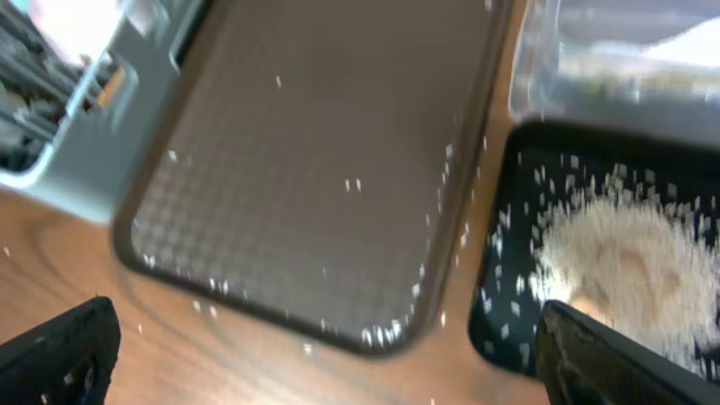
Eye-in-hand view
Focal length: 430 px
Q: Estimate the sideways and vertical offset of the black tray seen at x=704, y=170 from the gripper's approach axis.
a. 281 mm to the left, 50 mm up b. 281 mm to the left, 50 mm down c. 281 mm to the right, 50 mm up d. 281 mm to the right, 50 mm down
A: d
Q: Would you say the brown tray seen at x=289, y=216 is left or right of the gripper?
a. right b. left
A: b
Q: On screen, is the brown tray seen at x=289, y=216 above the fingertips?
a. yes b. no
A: a
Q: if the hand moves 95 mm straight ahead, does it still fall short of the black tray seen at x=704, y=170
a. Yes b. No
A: a
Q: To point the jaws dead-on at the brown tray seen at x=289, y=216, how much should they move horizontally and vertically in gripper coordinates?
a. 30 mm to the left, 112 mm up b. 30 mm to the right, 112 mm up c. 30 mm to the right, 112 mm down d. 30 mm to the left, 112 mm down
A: d
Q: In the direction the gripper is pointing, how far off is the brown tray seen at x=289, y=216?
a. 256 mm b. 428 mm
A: a
